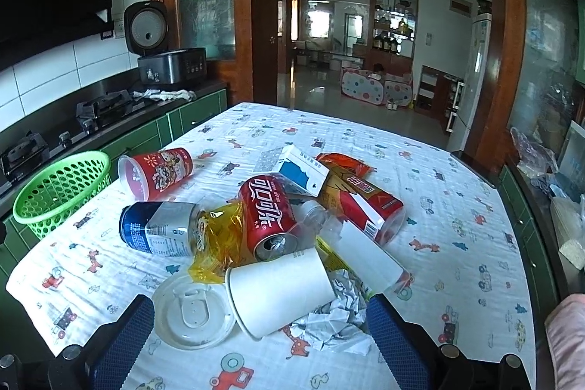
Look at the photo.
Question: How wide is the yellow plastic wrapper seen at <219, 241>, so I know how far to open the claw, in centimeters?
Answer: I'd estimate 4.8cm.

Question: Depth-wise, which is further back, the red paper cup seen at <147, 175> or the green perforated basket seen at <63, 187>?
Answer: My answer is the green perforated basket.

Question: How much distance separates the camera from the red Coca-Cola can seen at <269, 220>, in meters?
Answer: Somewhere near 0.286m.

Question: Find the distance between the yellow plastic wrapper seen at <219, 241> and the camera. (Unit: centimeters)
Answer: Around 28.0cm.

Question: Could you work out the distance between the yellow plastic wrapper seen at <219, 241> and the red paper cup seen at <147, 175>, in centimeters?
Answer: Around 18.4cm.

